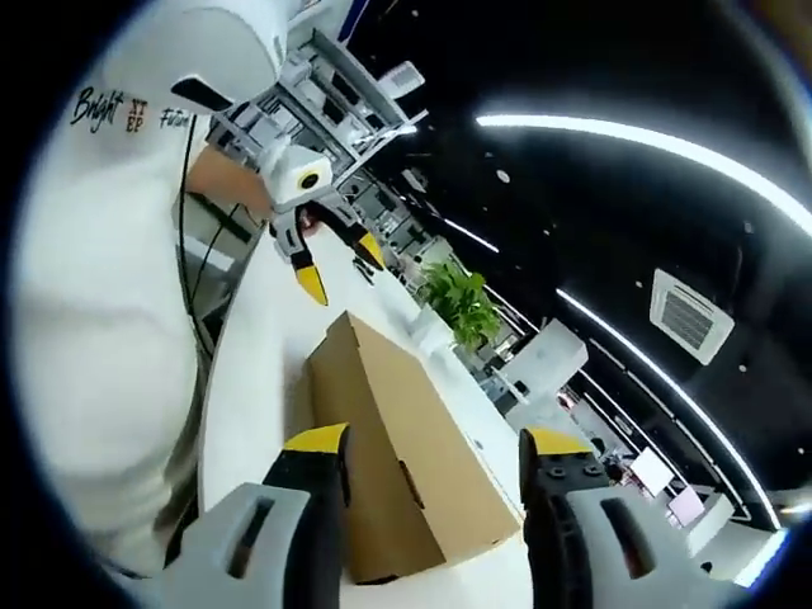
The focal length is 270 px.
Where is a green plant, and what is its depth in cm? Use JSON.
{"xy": [452, 292], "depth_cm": 88.2}
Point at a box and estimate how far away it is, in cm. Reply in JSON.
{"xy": [426, 508], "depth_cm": 13.7}
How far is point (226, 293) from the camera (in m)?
0.398
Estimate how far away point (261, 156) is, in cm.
22.0
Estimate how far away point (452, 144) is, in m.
3.507
